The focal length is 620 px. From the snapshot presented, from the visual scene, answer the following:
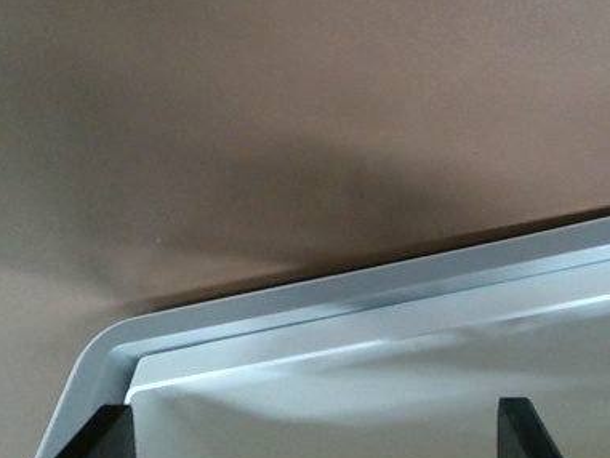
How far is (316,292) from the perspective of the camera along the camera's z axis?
7.18 inches

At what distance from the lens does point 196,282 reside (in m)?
0.20

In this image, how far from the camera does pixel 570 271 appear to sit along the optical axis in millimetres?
161

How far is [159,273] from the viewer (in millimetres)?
202

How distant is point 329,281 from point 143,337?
0.06m

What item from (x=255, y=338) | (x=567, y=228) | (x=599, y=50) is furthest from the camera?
(x=255, y=338)

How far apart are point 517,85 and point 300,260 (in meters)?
0.08

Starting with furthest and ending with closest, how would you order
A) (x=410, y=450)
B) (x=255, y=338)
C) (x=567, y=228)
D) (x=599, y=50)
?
(x=410, y=450) > (x=255, y=338) > (x=567, y=228) > (x=599, y=50)

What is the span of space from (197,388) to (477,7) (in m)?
0.14

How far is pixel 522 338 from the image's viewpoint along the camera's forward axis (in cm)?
17.6

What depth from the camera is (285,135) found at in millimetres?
160

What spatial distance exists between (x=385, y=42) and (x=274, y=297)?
84mm

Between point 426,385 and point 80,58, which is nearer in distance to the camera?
point 80,58

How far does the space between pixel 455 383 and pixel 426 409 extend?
15 millimetres

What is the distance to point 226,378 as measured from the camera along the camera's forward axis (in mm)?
192

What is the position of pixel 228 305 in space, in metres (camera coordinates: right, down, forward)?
(-0.023, 0.023, 0.192)

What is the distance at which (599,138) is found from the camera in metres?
0.15

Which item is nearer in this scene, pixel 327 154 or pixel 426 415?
pixel 327 154

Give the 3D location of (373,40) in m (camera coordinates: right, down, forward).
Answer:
(0.016, -0.043, 0.138)

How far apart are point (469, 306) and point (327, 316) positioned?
0.04 m

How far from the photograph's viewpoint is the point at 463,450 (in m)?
0.21

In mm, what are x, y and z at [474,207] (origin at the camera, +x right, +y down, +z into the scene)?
(48, -6, 171)

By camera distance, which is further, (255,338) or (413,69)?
(255,338)
